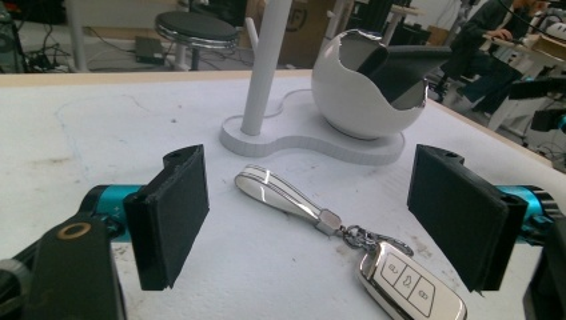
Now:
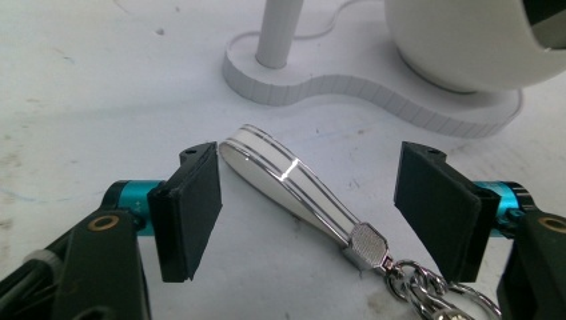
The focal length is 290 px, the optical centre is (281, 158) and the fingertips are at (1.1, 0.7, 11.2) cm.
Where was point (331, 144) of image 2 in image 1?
[297, 175]
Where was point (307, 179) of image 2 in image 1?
[284, 184]
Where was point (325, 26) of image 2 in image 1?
[277, 108]
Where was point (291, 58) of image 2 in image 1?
[262, 128]
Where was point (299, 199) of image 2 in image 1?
[281, 194]
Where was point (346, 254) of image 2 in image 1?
[318, 227]
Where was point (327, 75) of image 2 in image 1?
[286, 136]
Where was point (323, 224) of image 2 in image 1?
[301, 210]
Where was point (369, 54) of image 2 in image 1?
[308, 122]
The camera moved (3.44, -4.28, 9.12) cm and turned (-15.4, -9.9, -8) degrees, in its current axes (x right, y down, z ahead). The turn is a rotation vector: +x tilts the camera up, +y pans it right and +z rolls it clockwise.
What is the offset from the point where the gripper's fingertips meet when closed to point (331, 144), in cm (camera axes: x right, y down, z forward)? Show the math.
Same point in image 1: (297, 175)
Lens distortion: small
With the camera's turn undone = (297, 175) rotated by (15.4, 9.9, 8) degrees = (352, 101)
Shift in y = 101 - 144 = -43 px
Pixels from centre = 101 - 158 = -57 px
Depth = (focal length · move down - pixels from centre · move ahead) / shift = (290 · (-4.28) - (-57) · 9.12) / (-43) = (-1241.2 - (-519.84)) / (-43) = -721.36 / (-43) = 16.8 cm
Right of the camera = (x - centre x) · depth / focal length = (331 - 281) · 16.8 / 290 = 2.9 cm
Down from the camera = (y - centre y) · depth / focal length = (144 - 158) · 16.8 / 290 = -0.8 cm
From the fingertips = (right, down, depth) - fingertips = (2.9, -0.8, 16.8) - (1.1, 0.7, 11.2) = (1.8, -1.5, 5.6) cm
Is that point where the fingertips would close? no
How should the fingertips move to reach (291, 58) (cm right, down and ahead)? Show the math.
Same point in image 1: (262, 128)
Lens distortion: small
With the camera's turn undone = (262, 128) rotated by (15.4, 9.9, 8) degrees = (323, 46)
Shift in x = 323 - 291 = 32 px
Pixels from centre = 323 - 281 = 42 px
Depth = (focal length · move right - pixels from centre · move ahead) / shift = (290 · 3.44 - 42 · 9.12) / 32 = (997.6 - 383.04) / 32 = 614.56 / 32 = 19.2 cm
Right of the camera = (x - centre x) · depth / focal length = (291 - 281) · 19.2 / 290 = 0.7 cm
Down from the camera = (y - centre y) · depth / focal length = (58 - 158) · 19.2 / 290 = -6.6 cm
From the fingertips = (right, down, depth) - fingertips = (0.7, -6.6, 19.2) - (1.1, 0.7, 11.2) = (-0.4, -7.3, 8.0) cm
Is that point where the fingertips would close? no
